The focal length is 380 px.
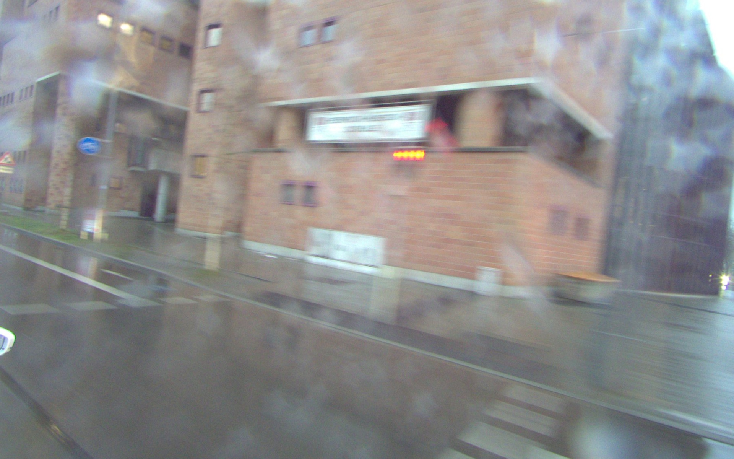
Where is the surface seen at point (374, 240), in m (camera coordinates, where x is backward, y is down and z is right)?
(-13.63, 0.03, 0.20)

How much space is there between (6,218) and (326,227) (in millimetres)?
17863

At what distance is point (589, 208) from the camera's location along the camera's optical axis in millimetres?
15220

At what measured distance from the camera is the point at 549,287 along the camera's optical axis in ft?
43.9

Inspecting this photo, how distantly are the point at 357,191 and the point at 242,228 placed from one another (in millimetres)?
8256

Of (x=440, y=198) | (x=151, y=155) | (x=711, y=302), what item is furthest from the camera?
(x=151, y=155)

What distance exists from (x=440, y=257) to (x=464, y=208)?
1.77 metres

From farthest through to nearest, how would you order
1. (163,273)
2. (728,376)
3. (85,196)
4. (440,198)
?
(85,196) > (440,198) > (163,273) > (728,376)

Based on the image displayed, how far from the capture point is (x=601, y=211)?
16.2 meters

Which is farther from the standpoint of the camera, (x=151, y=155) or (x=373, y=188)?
(x=151, y=155)

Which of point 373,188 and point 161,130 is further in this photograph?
point 161,130

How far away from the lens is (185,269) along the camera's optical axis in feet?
34.6

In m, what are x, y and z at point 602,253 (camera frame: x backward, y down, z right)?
(-17.44, 0.59, 10.82)

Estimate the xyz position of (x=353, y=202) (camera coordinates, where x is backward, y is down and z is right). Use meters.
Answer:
(-14.68, -1.38, -0.61)

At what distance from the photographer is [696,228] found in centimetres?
1922

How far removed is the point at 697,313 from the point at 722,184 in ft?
36.2

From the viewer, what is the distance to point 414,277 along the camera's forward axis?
1320 cm

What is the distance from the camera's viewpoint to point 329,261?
1461cm

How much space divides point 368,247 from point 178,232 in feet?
41.3

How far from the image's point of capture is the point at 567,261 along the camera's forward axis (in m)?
14.2

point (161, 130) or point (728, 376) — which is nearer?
point (728, 376)

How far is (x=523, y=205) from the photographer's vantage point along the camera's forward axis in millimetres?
11543

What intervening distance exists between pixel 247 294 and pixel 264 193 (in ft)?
31.1
